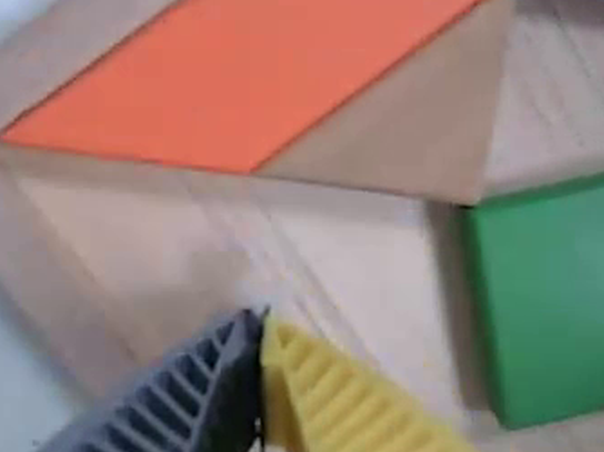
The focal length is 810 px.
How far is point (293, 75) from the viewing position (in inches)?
5.10

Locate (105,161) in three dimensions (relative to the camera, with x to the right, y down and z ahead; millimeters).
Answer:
(-32, -11, 134)

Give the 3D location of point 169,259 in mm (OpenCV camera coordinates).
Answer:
(-22, 6, 136)

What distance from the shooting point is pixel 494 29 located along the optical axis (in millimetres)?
131

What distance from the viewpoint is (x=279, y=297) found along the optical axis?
0.139 meters

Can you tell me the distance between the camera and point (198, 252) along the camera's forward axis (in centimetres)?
13.7

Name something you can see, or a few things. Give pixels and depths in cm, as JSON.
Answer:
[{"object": "green square", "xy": [588, 284], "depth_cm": 13.7}, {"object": "orange parallelogram", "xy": [255, 51], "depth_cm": 12.9}, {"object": "tan triangle", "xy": [425, 113], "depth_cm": 13.2}]

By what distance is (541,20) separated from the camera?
0.451 feet

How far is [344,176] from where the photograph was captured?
0.436 ft

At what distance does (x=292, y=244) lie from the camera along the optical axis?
13.8 centimetres

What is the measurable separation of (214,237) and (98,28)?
0.126ft

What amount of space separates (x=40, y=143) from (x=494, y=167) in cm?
7.5

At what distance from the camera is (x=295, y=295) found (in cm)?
13.9

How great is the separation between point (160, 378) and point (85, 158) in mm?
43

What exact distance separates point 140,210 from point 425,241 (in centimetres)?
4.8
